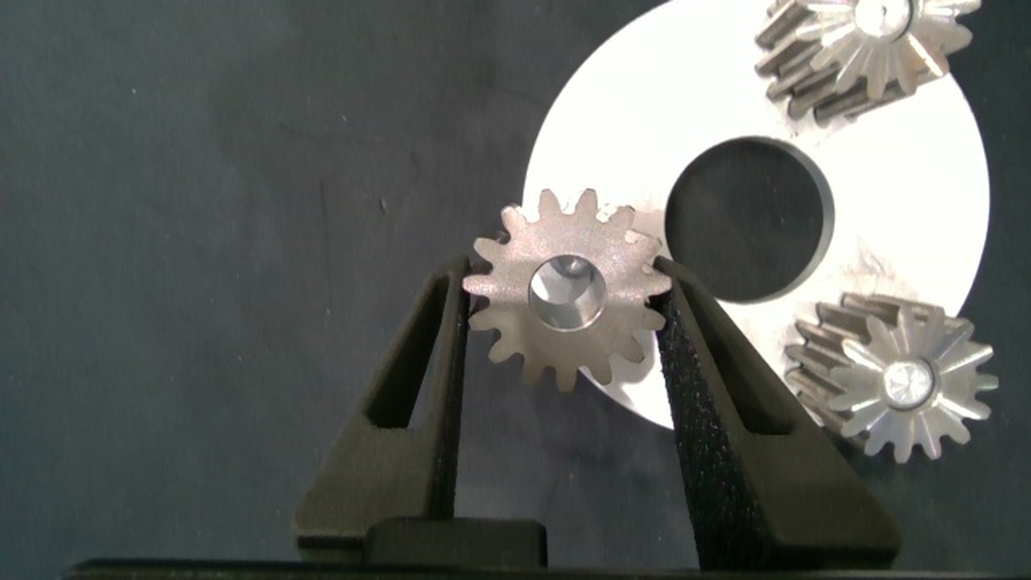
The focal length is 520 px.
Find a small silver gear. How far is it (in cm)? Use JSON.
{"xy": [567, 342], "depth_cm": 10.7}
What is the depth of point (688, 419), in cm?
9.5
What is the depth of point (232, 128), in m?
0.175
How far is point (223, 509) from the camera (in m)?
0.191
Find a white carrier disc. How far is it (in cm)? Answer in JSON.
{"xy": [935, 210], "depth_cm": 16.0}
